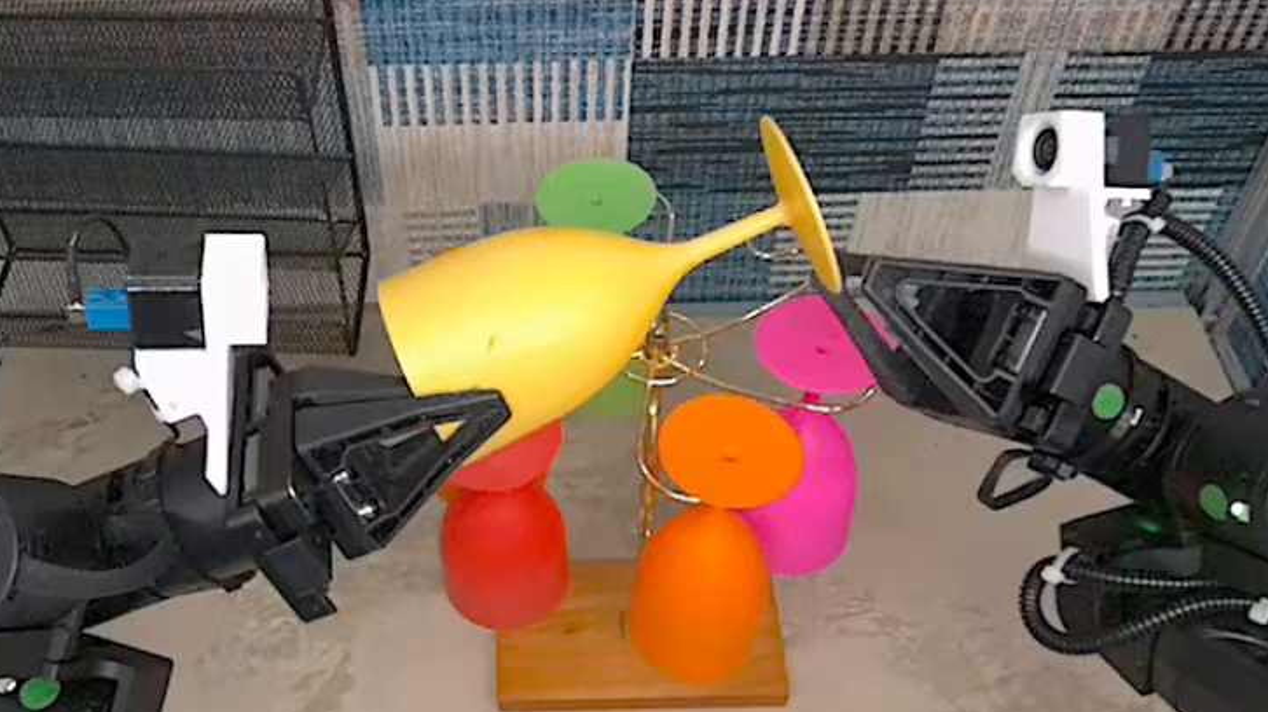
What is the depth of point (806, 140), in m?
1.139
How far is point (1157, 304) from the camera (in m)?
1.265
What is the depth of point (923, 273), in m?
0.531
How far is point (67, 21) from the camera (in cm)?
103.3
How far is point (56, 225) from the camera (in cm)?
118.3
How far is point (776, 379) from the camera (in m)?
0.722
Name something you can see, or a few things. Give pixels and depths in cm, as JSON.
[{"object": "wooden rack base", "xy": [584, 655], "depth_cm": 99.3}, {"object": "black wire mesh shelf", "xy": [7, 117], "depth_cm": 109.9}]
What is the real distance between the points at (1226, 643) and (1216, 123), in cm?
73.3
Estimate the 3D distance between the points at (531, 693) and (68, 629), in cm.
52.8
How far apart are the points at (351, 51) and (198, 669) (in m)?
0.504
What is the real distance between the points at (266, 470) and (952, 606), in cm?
71.3
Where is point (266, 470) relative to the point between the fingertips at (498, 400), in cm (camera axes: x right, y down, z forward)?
-8.4, 2.6, -3.2
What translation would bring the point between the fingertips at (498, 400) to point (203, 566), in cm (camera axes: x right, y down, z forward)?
-11.5, 6.5, 0.2
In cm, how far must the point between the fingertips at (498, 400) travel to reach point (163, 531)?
13.8
